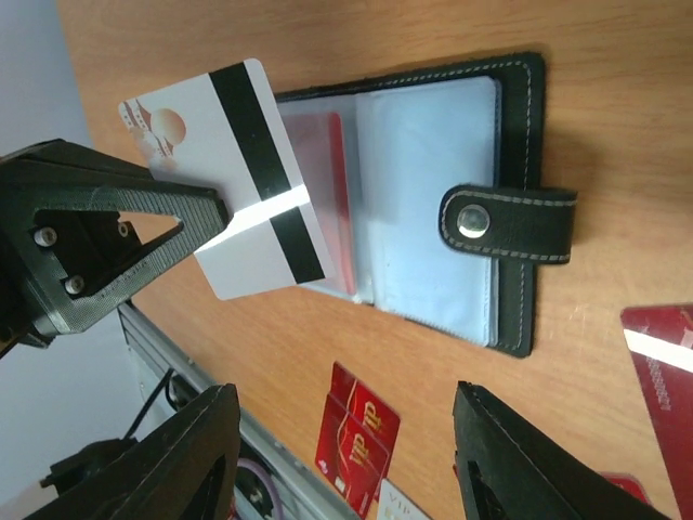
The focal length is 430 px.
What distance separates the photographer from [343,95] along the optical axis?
0.180 meters

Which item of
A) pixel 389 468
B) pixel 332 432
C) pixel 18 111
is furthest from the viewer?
pixel 18 111

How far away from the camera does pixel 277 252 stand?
0.168m

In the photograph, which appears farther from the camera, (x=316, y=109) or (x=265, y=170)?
(x=316, y=109)

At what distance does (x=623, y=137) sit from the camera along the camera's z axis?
0.381 feet

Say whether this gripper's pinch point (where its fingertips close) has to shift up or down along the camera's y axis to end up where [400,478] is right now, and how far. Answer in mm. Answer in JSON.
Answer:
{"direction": "down", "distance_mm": 94}

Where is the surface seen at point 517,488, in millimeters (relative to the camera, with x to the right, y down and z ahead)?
(27, 36, 66)

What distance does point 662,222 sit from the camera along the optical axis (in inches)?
4.55

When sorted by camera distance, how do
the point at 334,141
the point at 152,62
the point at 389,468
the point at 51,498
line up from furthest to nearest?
the point at 51,498 → the point at 152,62 → the point at 389,468 → the point at 334,141

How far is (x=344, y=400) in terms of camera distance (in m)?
0.261

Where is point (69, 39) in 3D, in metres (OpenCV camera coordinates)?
(-0.294, -0.234, 0.453)

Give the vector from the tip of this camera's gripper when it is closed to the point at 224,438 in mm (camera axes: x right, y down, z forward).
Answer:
(-26, 5, -4)

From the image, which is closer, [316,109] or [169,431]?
[169,431]

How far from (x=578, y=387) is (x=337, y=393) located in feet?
0.496

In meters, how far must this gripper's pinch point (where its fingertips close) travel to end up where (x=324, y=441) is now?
0.224

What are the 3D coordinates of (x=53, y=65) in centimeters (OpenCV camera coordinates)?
(-35.9, -23.7, 52.1)

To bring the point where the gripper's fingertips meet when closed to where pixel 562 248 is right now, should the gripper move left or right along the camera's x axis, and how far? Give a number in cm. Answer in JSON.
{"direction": "right", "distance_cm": 6.1}

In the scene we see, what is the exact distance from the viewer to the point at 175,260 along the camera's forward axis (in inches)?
6.42

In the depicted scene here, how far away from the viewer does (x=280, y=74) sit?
21.4 centimetres

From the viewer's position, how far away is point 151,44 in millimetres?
314

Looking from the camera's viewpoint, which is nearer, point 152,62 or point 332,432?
point 332,432

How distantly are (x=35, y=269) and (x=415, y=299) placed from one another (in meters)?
0.145

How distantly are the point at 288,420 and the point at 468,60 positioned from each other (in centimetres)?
28.5

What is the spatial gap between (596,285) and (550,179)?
3.6 centimetres

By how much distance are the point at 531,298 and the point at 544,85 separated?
6.9 cm

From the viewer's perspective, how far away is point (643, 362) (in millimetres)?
129
